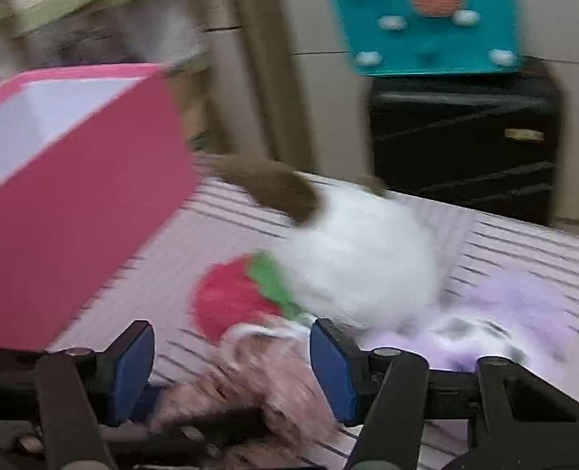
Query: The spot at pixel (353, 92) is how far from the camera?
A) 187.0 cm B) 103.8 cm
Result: B) 103.8 cm
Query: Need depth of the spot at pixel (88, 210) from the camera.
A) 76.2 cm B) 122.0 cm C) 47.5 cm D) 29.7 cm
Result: D) 29.7 cm
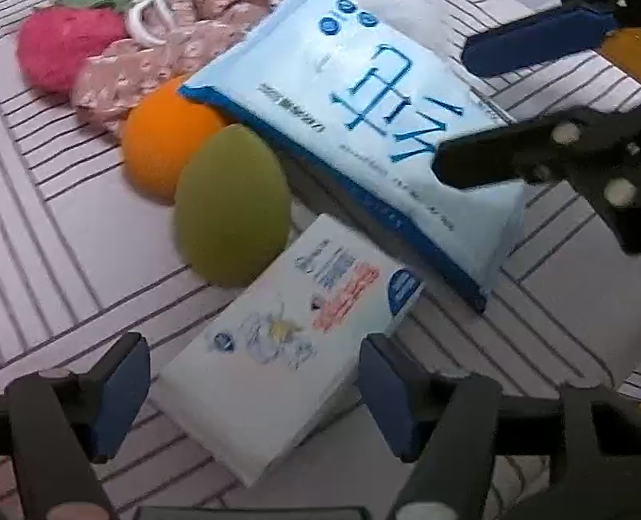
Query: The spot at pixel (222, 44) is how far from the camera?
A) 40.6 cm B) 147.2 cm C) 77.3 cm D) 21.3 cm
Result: D) 21.3 cm
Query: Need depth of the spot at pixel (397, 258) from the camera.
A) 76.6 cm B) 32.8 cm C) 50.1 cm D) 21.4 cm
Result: D) 21.4 cm
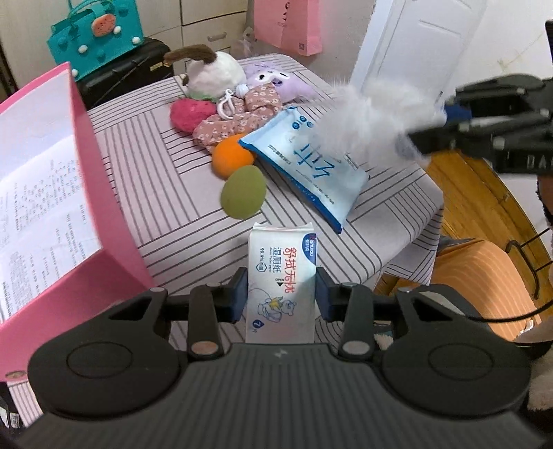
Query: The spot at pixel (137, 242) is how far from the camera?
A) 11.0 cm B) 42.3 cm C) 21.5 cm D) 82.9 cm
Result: C) 21.5 cm
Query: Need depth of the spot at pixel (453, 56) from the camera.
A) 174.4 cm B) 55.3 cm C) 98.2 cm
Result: C) 98.2 cm
